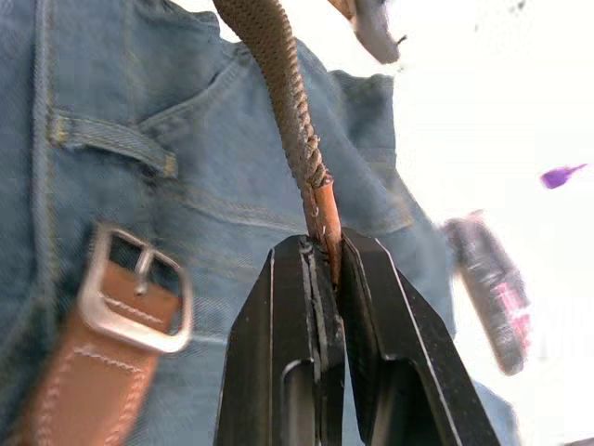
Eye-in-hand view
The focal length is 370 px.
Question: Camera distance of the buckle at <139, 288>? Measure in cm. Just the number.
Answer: 13.4

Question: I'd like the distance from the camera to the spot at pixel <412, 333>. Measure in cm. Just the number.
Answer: 6.1

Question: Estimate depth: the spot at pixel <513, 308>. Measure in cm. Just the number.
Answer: 47.2

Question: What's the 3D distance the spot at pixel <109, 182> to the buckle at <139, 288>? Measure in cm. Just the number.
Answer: 4.9

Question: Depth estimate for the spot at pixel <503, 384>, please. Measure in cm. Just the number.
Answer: 47.0

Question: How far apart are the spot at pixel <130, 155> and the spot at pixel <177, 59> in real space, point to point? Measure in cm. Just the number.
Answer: 8.7

